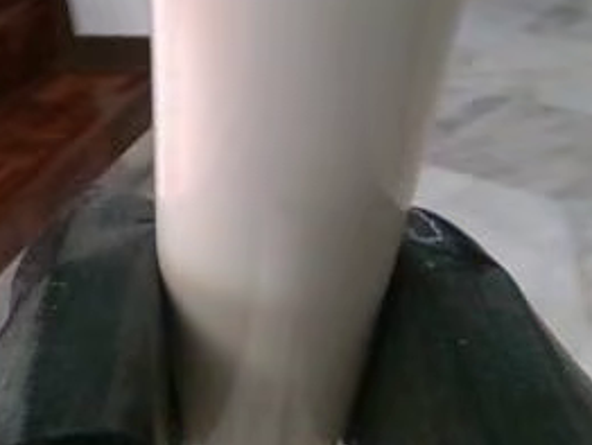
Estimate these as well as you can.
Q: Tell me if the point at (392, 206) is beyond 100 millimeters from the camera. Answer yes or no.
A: No
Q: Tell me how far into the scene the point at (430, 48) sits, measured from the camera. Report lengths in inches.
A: That's 2.6 inches.
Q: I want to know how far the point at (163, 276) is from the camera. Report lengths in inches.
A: Its depth is about 3.2 inches.
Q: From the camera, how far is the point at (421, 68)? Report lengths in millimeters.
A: 67 millimeters or so.
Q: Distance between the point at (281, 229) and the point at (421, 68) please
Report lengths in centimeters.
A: It comes to 1.6 centimeters.
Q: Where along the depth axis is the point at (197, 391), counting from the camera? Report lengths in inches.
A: Approximately 3.3 inches.
